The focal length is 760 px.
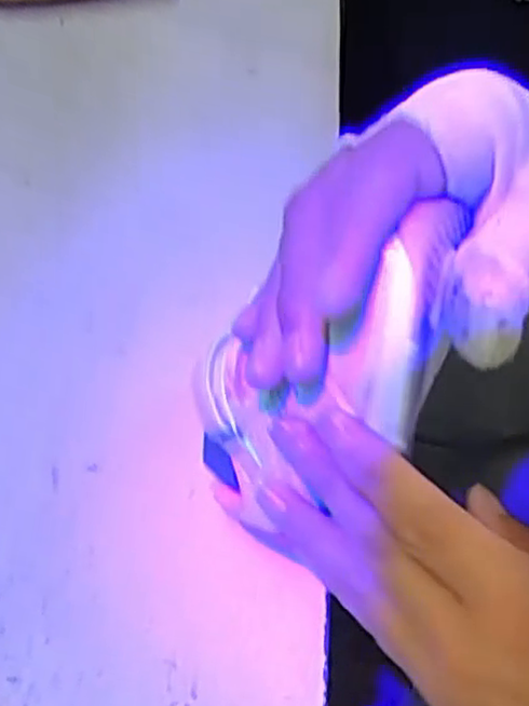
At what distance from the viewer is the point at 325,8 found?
470 mm

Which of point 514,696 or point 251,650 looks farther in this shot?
point 251,650

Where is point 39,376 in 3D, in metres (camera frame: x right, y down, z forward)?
(-0.111, 0.014, 0.381)

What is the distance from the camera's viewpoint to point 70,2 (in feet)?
1.537

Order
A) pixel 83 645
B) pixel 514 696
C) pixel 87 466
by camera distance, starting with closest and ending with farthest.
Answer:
pixel 514 696 → pixel 83 645 → pixel 87 466

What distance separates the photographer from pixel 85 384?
38.1 cm

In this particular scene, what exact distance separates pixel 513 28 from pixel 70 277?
1.897 ft

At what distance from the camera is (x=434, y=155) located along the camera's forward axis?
227mm

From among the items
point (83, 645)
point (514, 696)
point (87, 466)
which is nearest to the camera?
point (514, 696)

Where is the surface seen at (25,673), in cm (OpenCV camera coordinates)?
(-11.0, 14.6, 32.6)

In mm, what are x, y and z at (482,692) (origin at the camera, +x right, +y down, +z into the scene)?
(71, 110, 229)

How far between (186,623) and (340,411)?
0.150m

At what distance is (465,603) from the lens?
0.744 ft

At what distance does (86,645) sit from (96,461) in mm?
88

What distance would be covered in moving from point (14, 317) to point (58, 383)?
4.1 cm

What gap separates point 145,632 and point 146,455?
0.282 ft

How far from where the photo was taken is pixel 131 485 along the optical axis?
1.197 feet

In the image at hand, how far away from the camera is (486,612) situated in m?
0.225

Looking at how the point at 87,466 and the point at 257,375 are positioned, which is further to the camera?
the point at 87,466

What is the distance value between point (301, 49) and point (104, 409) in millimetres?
226

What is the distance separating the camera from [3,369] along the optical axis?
1.258 feet

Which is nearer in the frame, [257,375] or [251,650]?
[257,375]

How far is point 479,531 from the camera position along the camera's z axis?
0.235 metres
